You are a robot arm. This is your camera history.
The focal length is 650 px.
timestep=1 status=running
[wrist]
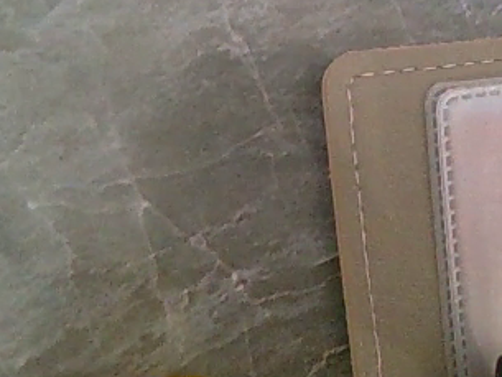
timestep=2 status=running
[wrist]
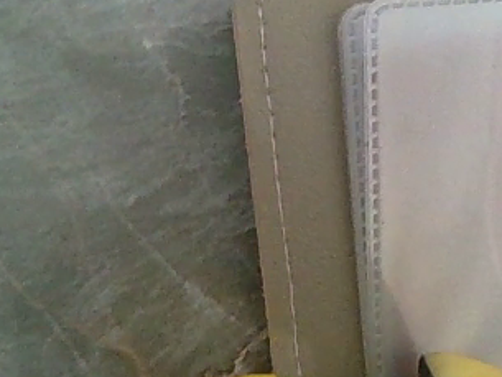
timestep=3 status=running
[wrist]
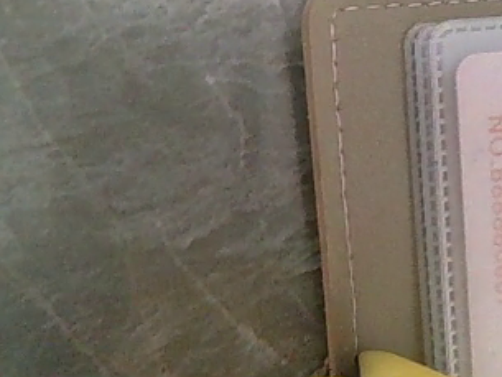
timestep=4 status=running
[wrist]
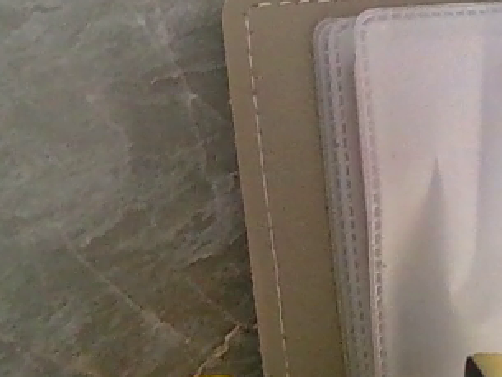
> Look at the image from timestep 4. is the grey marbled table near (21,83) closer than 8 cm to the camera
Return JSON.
{"answer": false}
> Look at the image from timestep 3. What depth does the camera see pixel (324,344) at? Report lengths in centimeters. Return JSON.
{"answer_cm": 9.6}
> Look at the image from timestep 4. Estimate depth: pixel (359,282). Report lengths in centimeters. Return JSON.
{"answer_cm": 10.4}
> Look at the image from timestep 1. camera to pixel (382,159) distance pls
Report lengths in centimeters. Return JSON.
{"answer_cm": 9.5}
